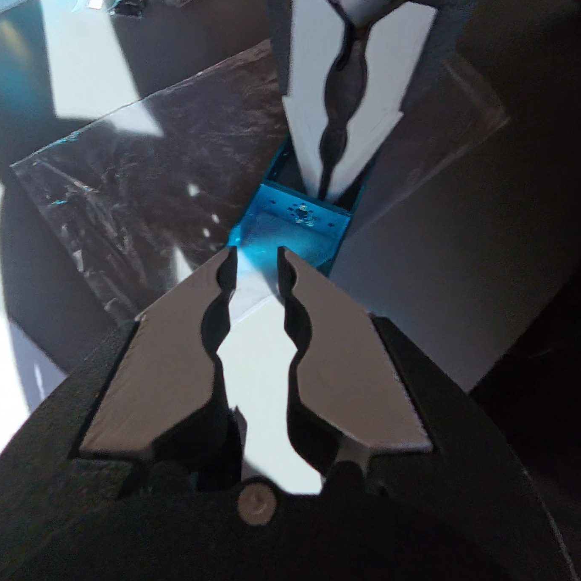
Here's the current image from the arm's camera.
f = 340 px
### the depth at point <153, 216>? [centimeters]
Close to 20.2 centimeters.

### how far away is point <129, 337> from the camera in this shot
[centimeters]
It's roughly 8.4 centimeters from the lens.

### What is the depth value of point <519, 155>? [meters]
Somewhere near 0.248 meters.

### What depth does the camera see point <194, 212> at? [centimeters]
I'd estimate 20.6 centimeters.

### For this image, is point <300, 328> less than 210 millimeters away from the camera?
Yes

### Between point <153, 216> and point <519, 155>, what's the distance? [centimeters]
About 24.9 centimeters apart.

